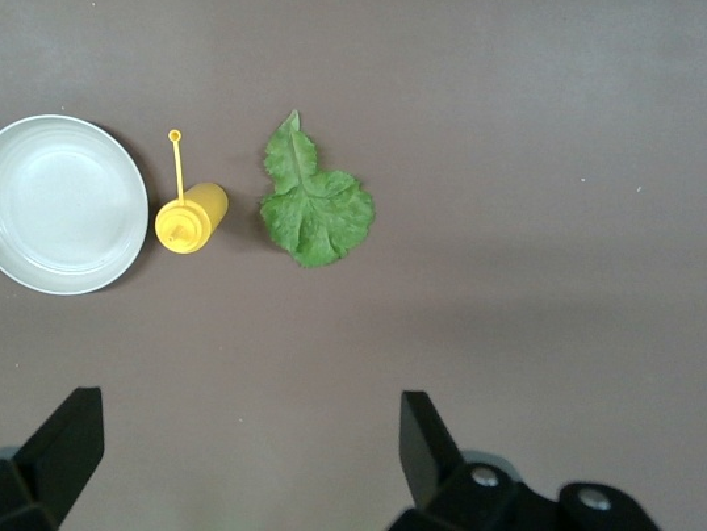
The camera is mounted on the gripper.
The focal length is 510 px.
The sideways correction needed to align the end effector with the yellow plastic squeeze bottle at (188, 218) is 2.8 inches to the left.
The axial distance from the jaws to the yellow plastic squeeze bottle at (188, 218) is 10.3 inches.
To point right at the yellow plastic squeeze bottle at (188, 218), the image-frame shift for the gripper is up.
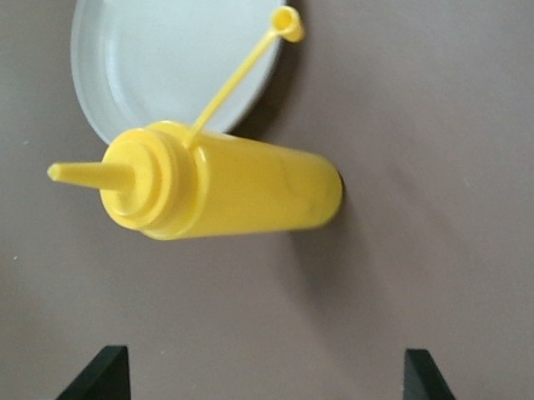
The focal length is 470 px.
The sideways correction needed to align the end effector with the yellow squeeze bottle at (171, 180) is 1.4 inches to the left.
The axial distance from the jaws to the yellow squeeze bottle at (171, 180) is 0.4 inches.
To point right at the yellow squeeze bottle at (171, 180), the image-frame shift for the gripper is up.
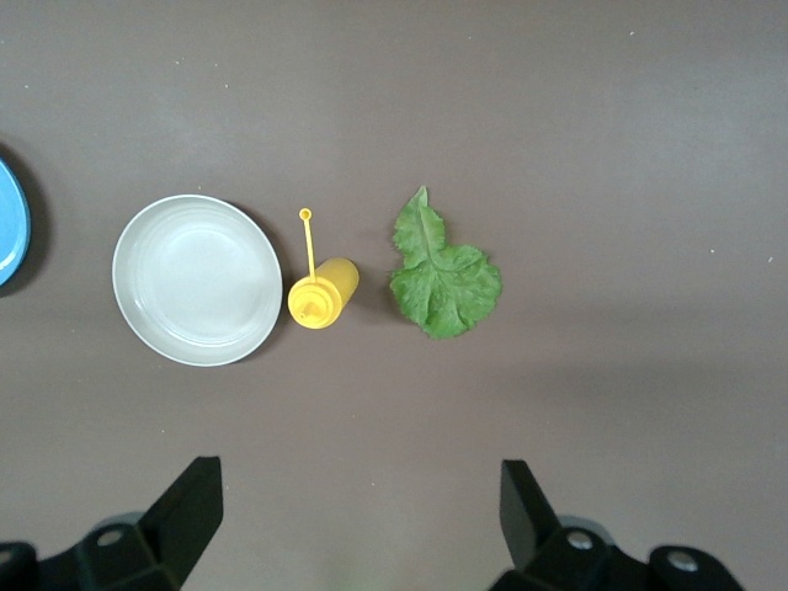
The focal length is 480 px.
The sideways correction needed to align the end effector with the lettuce at (447, 286) is 2.8 inches to the right.
The axial distance from the jaws to the lettuce at (447, 286) is 15.0 inches.
To point right at the yellow plastic squeeze bottle at (318, 298), the image-frame shift for the gripper is up.
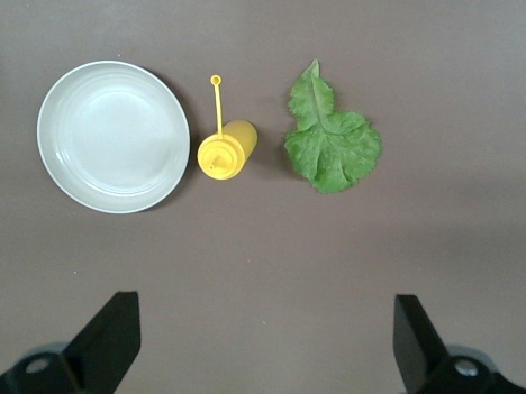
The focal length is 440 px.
The sideways correction needed to align the end effector with the yellow plastic squeeze bottle at (223, 153) is 2.4 inches to the left.
The axial distance from the jaws to the yellow plastic squeeze bottle at (223, 153) is 10.5 inches.
To point right at the yellow plastic squeeze bottle at (223, 153), the image-frame shift for the gripper is up.
